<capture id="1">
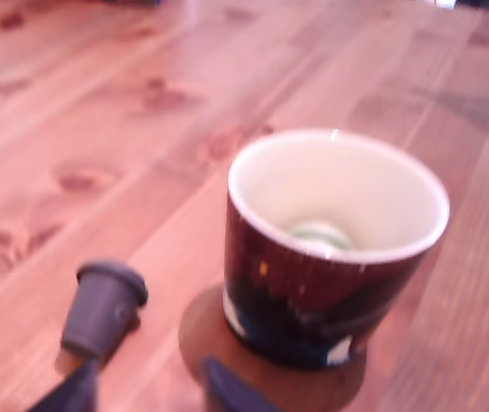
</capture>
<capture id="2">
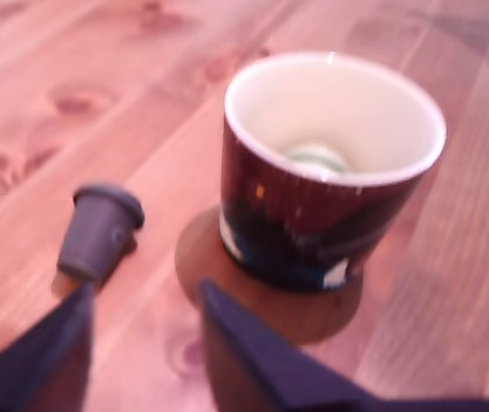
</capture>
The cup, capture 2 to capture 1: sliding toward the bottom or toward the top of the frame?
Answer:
toward the bottom
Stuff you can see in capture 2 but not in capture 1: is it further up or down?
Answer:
down
